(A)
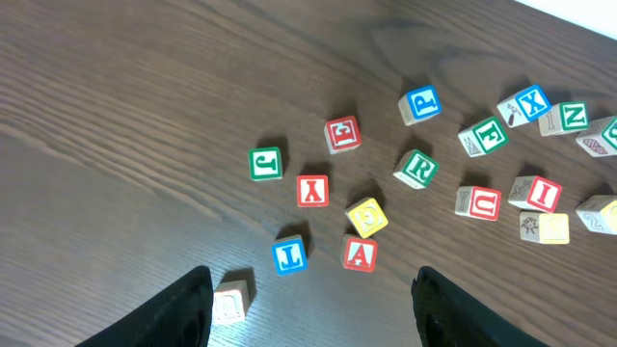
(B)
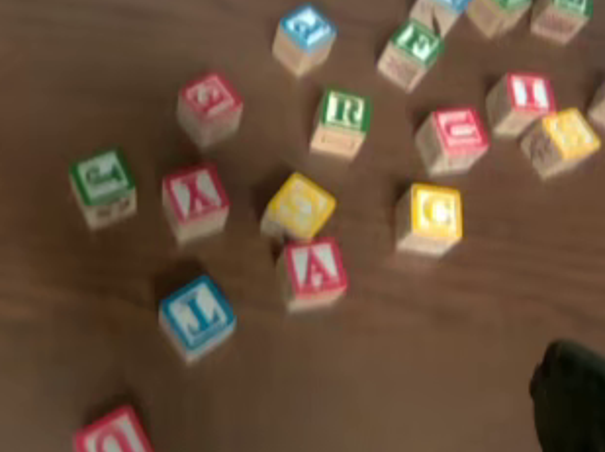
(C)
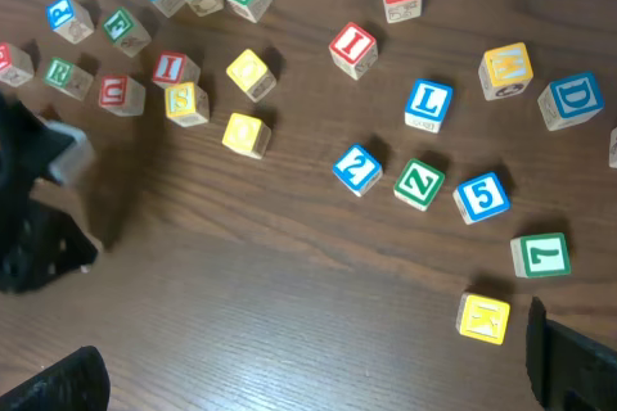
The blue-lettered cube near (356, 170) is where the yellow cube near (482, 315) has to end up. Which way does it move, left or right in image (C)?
left

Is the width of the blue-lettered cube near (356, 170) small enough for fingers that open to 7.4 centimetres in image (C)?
yes

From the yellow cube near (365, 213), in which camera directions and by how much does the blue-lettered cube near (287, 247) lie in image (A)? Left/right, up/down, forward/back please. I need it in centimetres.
left by 7.5 centimetres / down by 3.2 centimetres / back by 0.4 centimetres

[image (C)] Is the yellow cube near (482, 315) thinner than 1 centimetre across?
no

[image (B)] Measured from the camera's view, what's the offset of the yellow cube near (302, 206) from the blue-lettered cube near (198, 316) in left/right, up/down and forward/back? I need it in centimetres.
right by 5.8 centimetres / up by 5.4 centimetres / forward by 3.5 centimetres

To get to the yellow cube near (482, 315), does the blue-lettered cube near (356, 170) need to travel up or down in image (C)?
down

